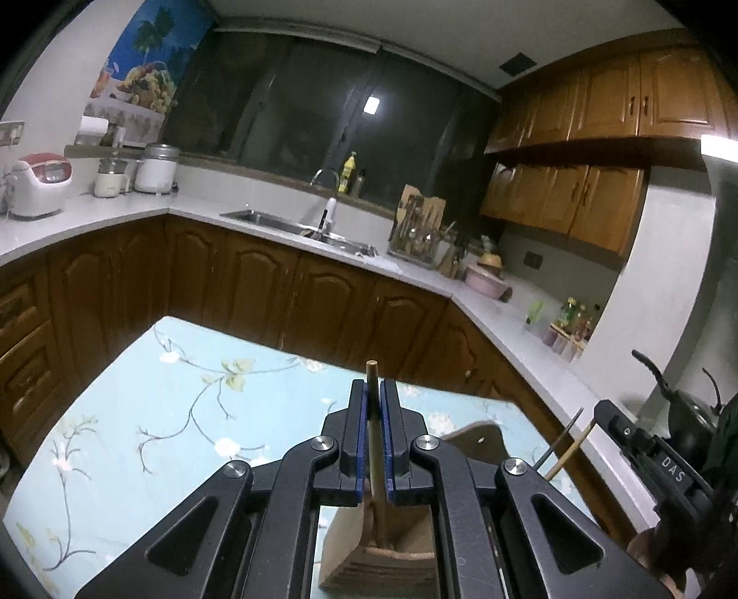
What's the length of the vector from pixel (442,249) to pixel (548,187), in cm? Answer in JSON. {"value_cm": 78.4}
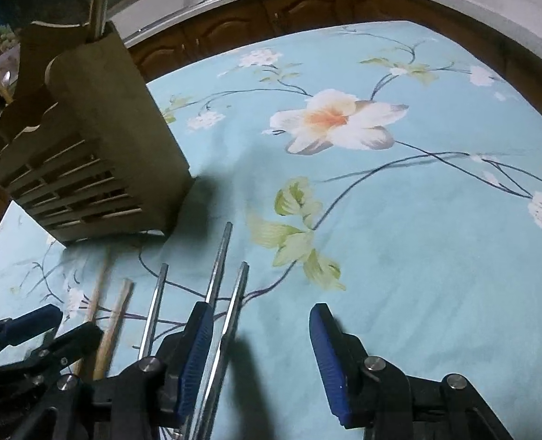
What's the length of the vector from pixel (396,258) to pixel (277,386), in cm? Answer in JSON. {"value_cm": 8.3}
